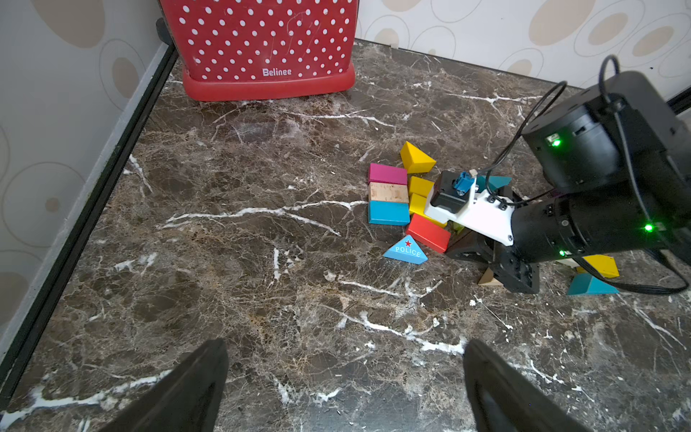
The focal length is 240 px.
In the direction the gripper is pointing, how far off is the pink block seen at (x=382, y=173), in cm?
That'd be 30.2 centimetres.
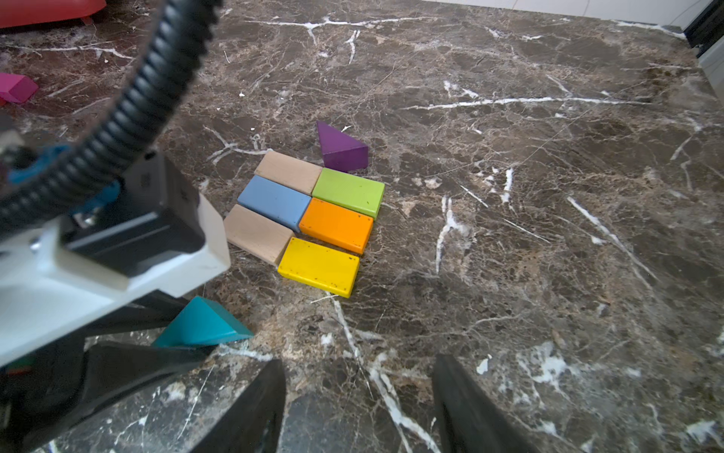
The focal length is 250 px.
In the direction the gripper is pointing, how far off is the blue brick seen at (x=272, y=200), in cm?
That'd be 14.6 centimetres.
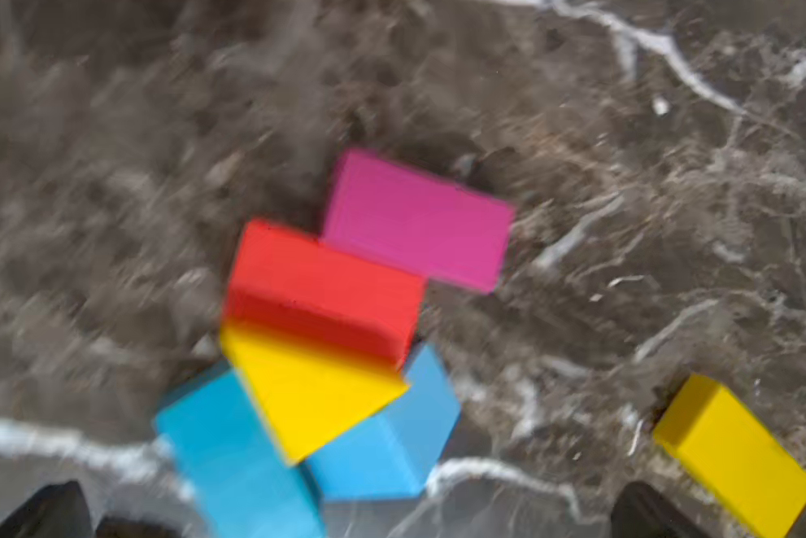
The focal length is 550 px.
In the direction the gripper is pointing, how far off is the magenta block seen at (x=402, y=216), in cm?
That'd be 9.2 centimetres.
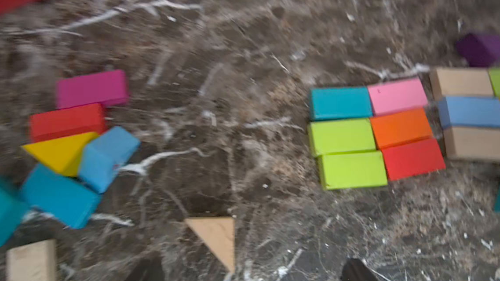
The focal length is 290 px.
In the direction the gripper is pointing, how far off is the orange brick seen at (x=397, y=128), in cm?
That'd be 19.3 centimetres.
